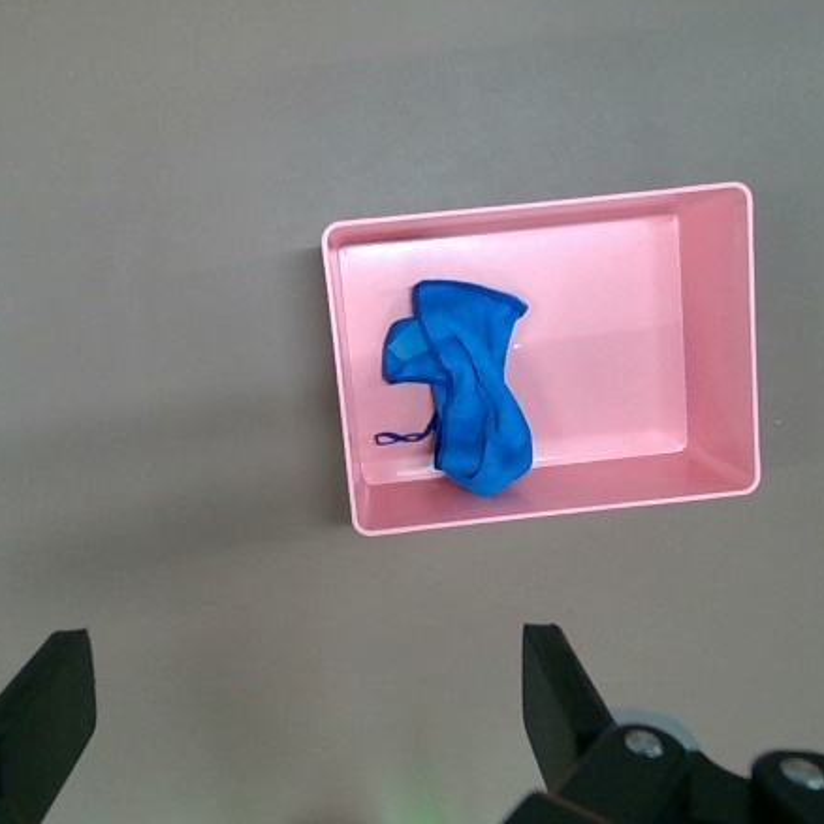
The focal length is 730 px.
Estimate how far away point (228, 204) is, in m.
0.620
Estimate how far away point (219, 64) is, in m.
0.603
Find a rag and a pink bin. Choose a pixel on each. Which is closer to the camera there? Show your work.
Rag: pixel (465, 382), depth ≈ 61.4 cm
Pink bin: pixel (540, 207), depth ≈ 54.3 cm
Compare the depths: 54.3 < 61.4
Closer: pink bin
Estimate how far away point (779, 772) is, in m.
0.096
